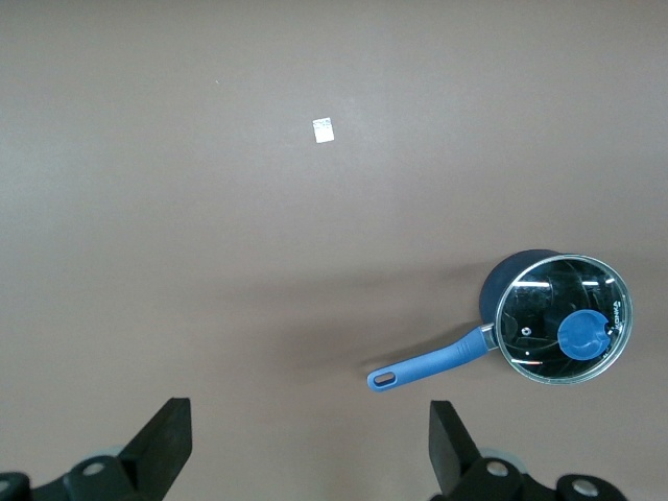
Compute the depth of the pot handle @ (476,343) in camera coordinates. (Unit: centimetres)
Answer: 51.5 cm
Can you tell me the distance from the gripper's fingers to the lid (centimetres)?
Answer: 43.4 cm
I need to line up with the pot handle. How far sideways (centimetres)?
Answer: right 18.8 cm
